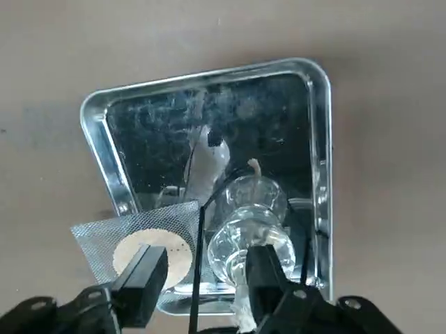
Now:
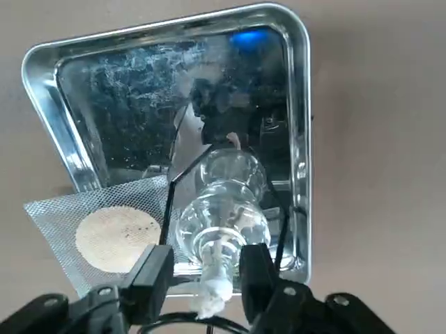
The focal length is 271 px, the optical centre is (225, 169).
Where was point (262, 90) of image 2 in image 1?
[286, 126]
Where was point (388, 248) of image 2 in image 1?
[406, 269]
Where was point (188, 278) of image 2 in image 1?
[212, 297]
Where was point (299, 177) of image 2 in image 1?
[320, 202]
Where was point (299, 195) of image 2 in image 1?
[320, 219]
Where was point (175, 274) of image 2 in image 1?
[201, 293]
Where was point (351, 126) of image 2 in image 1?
[367, 156]
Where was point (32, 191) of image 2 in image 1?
[74, 214]
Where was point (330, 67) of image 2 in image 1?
[347, 105]
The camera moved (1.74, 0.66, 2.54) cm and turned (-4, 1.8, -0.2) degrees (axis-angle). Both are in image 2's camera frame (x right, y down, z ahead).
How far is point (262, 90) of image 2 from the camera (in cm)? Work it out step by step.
Same point in image 1: (286, 126)
Lens distortion: small
Corrected for the turn = (286, 126) rotated by (4, -1.8, 0.2) degrees = (278, 107)
Parallax in y = 107 - 90 = 17 px
Pixels from centre = 107 - 169 = -62 px
Depth = (focal length * move down - pixels from centre * move ahead) / parallax = (271 * 0.66 - (-62) * 2.54) / 17 = (178.86 - (-157.48)) / 17 = 336.34 / 17 = 19.8 cm
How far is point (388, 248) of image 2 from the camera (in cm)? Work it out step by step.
Same point in image 1: (406, 269)
Lens distortion: small
Corrected for the turn = (406, 269) rotated by (4, -1.8, 0.2) degrees = (390, 247)
Parallax in x = 390 - 388 = 2 px, too small to triangulate
Estimated depth ≈ 26.5 cm
